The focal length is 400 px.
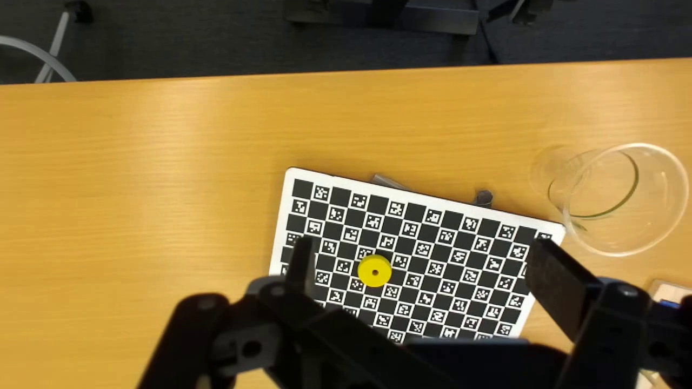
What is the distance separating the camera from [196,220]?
44.3 cm

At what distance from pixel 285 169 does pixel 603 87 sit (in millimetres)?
326

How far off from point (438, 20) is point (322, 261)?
1089 mm

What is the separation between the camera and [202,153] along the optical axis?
1.380ft

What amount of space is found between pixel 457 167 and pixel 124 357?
0.468 m

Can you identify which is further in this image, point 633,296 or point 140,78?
point 140,78

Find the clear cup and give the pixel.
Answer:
(626, 200)

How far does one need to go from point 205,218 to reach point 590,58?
54.77 inches

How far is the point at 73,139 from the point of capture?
1.387ft

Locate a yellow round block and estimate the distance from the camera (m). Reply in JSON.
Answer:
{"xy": [374, 271], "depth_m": 0.434}

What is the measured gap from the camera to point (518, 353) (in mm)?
93

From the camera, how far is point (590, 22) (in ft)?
4.221

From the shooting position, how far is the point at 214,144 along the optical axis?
0.417 meters

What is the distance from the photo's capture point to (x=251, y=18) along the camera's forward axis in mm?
1338

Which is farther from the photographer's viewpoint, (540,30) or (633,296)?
(540,30)

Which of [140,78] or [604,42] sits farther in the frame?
[140,78]

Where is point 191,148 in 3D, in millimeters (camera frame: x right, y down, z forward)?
(-165, -51, 420)

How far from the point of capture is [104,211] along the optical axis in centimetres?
44.5

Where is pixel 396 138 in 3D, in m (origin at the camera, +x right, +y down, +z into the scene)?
(0.051, -0.061, 0.408)
